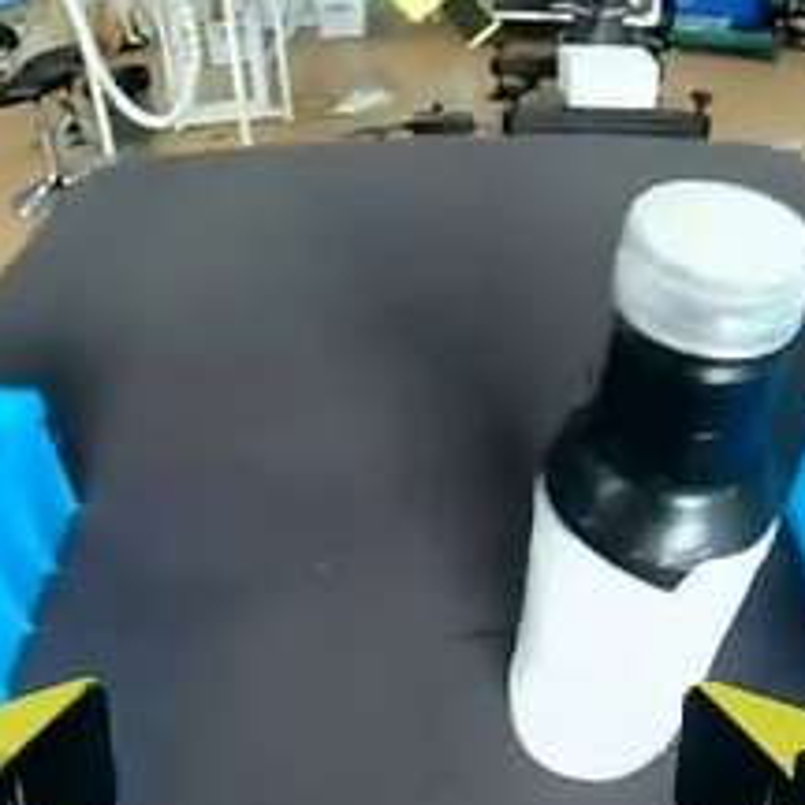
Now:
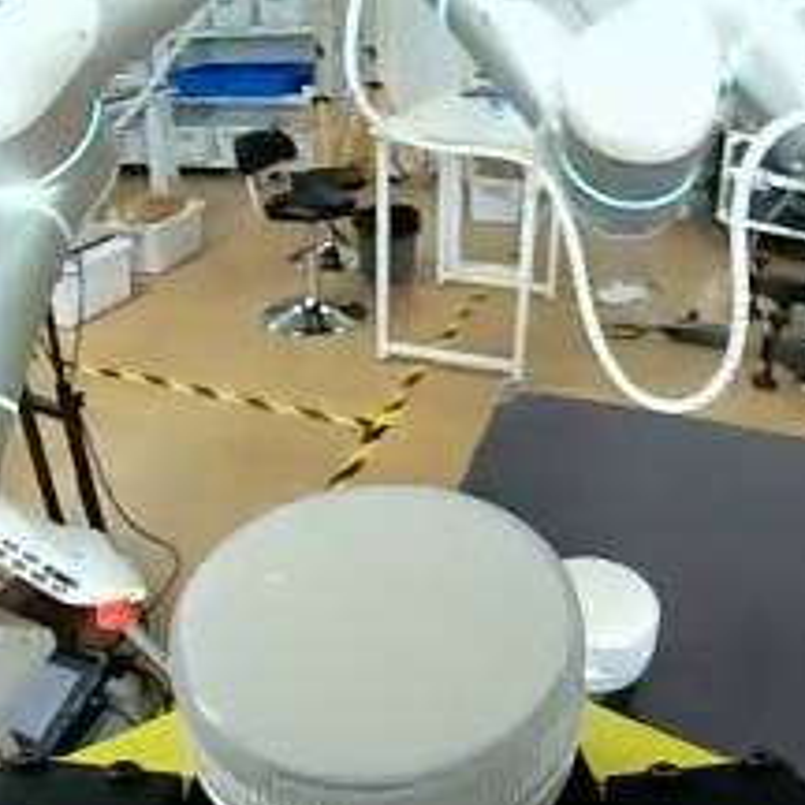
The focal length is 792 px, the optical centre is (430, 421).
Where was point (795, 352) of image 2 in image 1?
[537, 120]
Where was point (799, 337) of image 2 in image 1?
[542, 107]
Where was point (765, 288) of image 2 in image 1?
[508, 68]
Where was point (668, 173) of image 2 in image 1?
out of view
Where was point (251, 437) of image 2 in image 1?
hidden
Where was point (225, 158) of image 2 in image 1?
out of view
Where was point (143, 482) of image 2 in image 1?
out of view
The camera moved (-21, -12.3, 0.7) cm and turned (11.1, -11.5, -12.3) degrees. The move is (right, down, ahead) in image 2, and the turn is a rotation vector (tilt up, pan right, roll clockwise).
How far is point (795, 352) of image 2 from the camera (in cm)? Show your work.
In image 1: (537, 120)
Lens distortion: too large to triangulate
Estimated depth: about 230.8 cm
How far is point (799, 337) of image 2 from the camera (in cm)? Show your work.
In image 1: (542, 107)
Lens distortion: too large to triangulate
Estimated depth: about 234.2 cm
